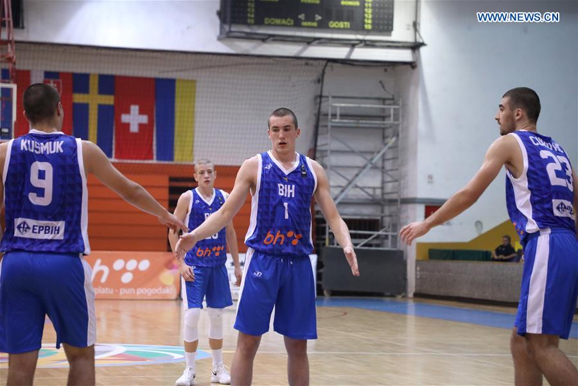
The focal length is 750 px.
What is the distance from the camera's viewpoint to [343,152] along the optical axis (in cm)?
2380

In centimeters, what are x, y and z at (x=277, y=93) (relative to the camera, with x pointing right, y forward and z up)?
(-35, 2334, 307)

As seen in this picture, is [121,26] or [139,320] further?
[121,26]

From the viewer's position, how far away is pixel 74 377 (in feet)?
14.0

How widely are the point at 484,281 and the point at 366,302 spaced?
329cm

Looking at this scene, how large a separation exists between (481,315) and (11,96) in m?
11.2

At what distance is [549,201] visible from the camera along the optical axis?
4.96 m

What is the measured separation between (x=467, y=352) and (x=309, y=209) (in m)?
5.61

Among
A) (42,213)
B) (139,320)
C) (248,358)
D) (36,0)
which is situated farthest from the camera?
(36,0)

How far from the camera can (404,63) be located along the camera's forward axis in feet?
75.0

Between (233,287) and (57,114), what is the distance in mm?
14786

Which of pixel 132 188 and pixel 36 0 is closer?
pixel 132 188

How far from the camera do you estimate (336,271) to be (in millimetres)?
22375

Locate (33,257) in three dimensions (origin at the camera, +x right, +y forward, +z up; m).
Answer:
(-1.44, 4.25, -0.36)

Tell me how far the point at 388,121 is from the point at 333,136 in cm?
176

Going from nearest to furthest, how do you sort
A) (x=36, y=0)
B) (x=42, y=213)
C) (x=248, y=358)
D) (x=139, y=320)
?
(x=42, y=213) → (x=248, y=358) → (x=139, y=320) → (x=36, y=0)

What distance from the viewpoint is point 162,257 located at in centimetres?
1973

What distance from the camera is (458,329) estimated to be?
1348 centimetres

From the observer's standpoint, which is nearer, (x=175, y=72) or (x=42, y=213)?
(x=42, y=213)

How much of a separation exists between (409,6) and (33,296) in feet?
65.1

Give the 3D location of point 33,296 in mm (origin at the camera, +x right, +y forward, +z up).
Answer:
(-1441, 4254, -585)

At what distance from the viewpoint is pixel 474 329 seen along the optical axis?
13516 mm

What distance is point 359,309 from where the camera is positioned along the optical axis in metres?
18.2
